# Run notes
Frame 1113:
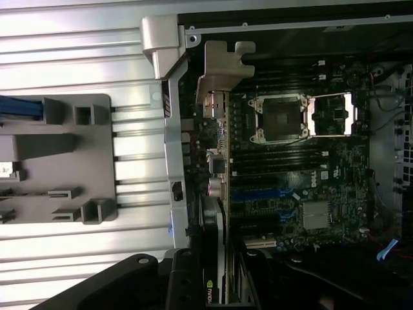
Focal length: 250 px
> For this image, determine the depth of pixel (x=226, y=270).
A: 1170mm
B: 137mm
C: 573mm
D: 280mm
B
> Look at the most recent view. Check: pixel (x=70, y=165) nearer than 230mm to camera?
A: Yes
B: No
B
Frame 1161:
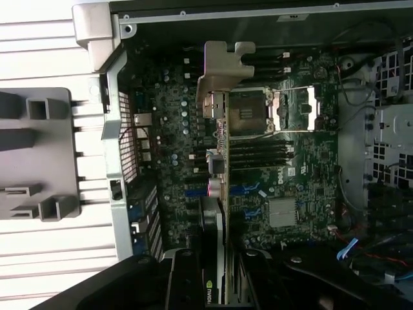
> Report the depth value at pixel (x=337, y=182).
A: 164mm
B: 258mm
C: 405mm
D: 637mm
C
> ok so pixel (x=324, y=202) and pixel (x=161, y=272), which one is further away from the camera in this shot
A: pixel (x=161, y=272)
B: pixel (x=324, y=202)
B
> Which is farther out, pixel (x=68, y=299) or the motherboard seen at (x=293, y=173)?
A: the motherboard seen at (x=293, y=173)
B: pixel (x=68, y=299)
A
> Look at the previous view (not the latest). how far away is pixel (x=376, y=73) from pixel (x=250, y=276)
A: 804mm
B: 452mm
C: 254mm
B
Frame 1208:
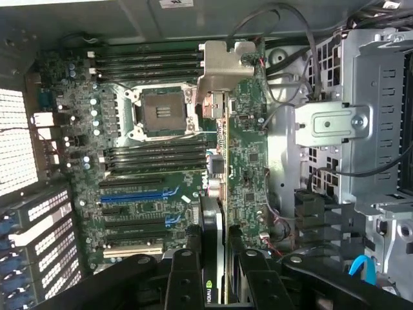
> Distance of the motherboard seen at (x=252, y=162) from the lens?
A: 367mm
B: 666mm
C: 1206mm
A
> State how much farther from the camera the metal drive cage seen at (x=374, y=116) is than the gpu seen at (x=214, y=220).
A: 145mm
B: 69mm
A
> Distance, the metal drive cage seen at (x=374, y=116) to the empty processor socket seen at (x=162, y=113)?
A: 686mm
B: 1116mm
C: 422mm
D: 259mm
D
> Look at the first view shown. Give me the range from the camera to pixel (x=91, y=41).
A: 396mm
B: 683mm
A
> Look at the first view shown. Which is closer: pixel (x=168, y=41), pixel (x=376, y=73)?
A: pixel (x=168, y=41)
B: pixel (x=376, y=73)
A
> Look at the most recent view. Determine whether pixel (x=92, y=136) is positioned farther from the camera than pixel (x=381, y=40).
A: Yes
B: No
A
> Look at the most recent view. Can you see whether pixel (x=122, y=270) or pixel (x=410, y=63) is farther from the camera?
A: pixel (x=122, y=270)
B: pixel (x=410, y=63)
B
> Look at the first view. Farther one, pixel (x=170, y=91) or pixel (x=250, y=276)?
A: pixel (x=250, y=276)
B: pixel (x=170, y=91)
B
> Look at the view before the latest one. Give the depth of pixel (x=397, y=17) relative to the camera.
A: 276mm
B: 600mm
A
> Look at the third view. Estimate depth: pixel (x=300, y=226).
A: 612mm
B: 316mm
B
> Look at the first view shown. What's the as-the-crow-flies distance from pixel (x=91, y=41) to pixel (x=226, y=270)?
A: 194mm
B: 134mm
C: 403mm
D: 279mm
C
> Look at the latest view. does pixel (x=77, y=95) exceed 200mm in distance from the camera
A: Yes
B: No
A
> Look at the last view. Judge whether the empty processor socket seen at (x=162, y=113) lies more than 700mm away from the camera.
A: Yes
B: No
B
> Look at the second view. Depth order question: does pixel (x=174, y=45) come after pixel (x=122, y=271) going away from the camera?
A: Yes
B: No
A
